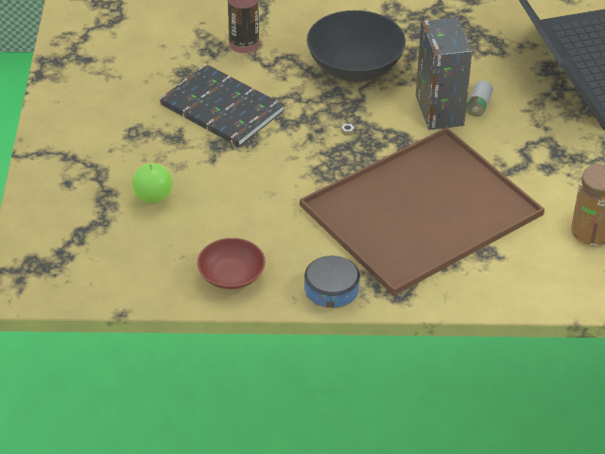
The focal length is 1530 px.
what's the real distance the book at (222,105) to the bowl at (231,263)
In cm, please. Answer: 37cm
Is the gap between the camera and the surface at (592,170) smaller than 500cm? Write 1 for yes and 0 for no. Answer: 1
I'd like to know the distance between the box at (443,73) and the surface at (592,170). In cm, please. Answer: 32cm
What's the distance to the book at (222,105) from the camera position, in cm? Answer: 266cm
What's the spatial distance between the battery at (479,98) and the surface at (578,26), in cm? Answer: 31cm
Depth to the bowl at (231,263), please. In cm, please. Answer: 240cm
